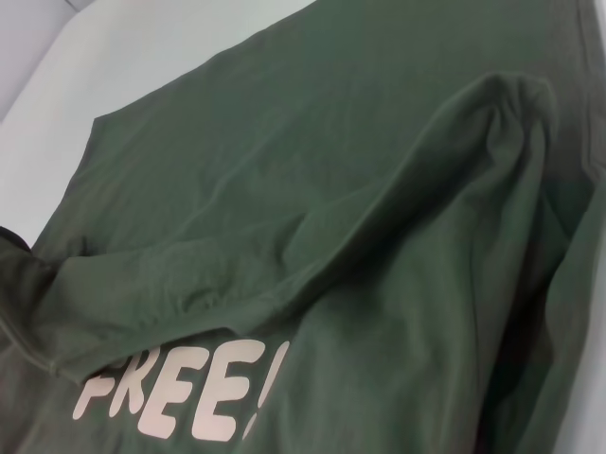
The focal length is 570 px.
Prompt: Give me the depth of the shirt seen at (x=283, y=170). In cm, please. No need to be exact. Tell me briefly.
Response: The shirt seen at (x=283, y=170) is at a depth of 40 centimeters.

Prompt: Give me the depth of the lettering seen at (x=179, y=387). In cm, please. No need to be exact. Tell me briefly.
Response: The lettering seen at (x=179, y=387) is at a depth of 33 centimeters.

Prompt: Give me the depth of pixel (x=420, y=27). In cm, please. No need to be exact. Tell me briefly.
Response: Pixel (x=420, y=27) is at a depth of 40 centimeters.

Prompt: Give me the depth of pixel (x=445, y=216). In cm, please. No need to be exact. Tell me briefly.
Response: Pixel (x=445, y=216) is at a depth of 28 centimeters.

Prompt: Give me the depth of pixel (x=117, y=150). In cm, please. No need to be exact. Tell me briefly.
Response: Pixel (x=117, y=150) is at a depth of 60 centimeters.

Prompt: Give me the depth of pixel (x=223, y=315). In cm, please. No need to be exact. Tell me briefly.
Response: Pixel (x=223, y=315) is at a depth of 34 centimeters.

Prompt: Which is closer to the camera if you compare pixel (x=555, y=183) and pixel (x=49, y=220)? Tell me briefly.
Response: Of pixel (x=49, y=220) and pixel (x=555, y=183), the one nearer the lens is pixel (x=555, y=183).

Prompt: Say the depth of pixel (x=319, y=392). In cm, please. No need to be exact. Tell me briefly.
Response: Pixel (x=319, y=392) sits 25 centimeters from the camera.

